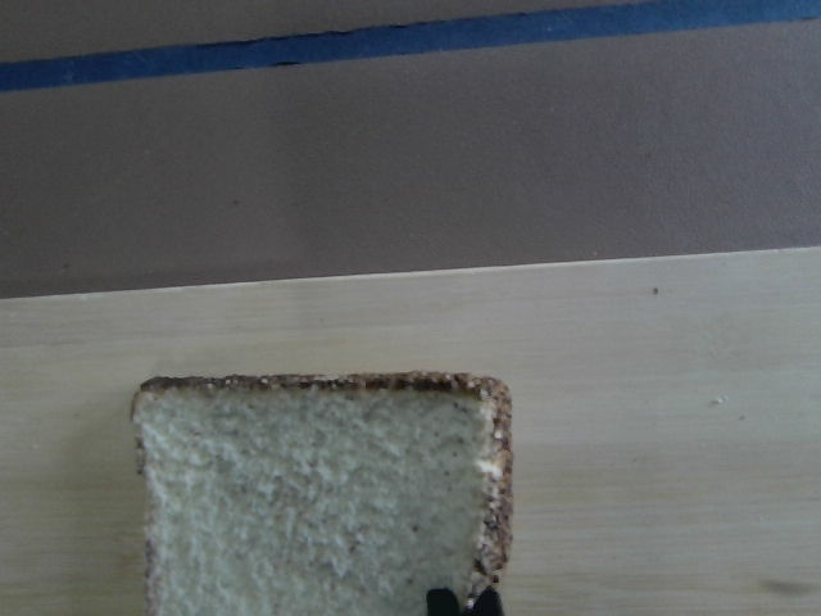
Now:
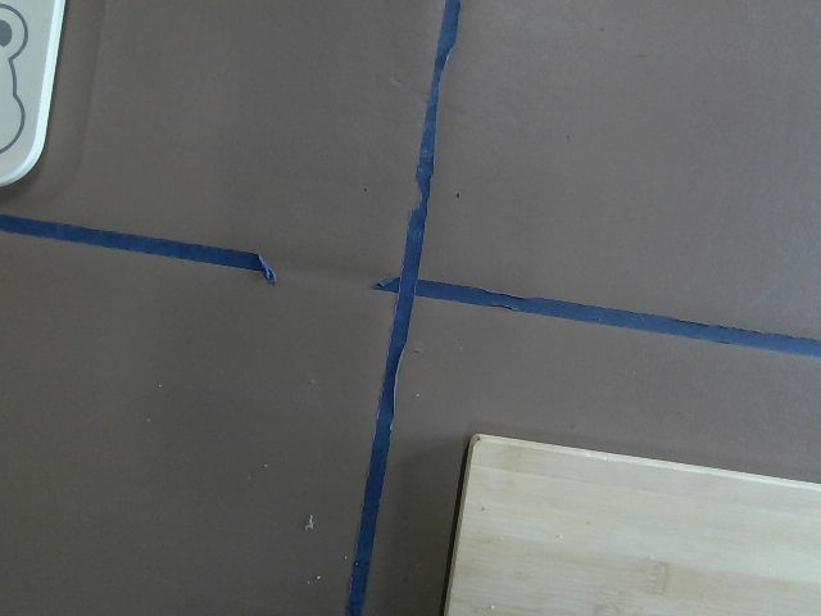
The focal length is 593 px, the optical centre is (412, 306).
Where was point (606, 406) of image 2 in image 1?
[111, 218]
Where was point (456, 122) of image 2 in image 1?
out of view
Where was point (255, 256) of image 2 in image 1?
out of view
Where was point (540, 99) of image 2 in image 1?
out of view
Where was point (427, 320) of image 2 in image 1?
out of view
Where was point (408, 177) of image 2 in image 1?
out of view
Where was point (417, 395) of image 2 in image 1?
out of view
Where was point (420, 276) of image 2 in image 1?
out of view
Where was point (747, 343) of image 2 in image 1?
[327, 57]
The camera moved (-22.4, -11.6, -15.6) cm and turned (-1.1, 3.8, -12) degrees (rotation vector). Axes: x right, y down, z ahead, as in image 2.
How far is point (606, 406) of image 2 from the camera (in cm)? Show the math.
Match in image 1: (111, 218)
Lens distortion: small
Without the rotation = (111, 218) rotated by (1.1, -3.8, 12) degrees = (86, 136)
Shift in x = 86 − 606 = -520 px
Pixels from centre = 86 − 412 = -326 px
Depth = (focal length × move right − pixels from centre × move ahead) ÷ shift = (593 × (-22.4) − (-326) × (-15.6)) ÷ (-520) = (-13283.2 − 5085.6) ÷ (-520) = -18368.8 ÷ (-520) = 35.3 cm
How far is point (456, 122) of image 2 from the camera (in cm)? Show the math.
Match in image 1: out of view, so can't triangulate
Estimated depth ≈ 35.5 cm
